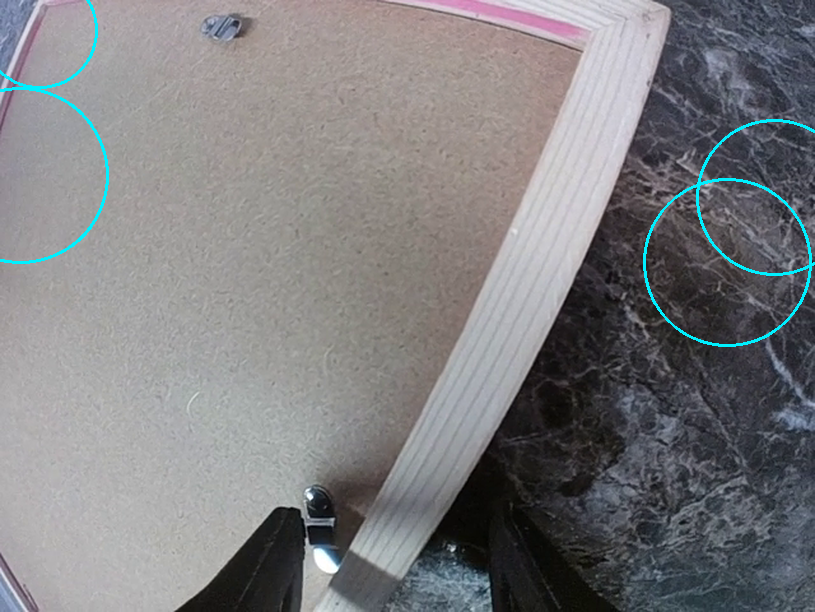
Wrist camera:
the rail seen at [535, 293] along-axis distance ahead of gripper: 17mm
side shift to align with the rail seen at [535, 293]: 28mm right
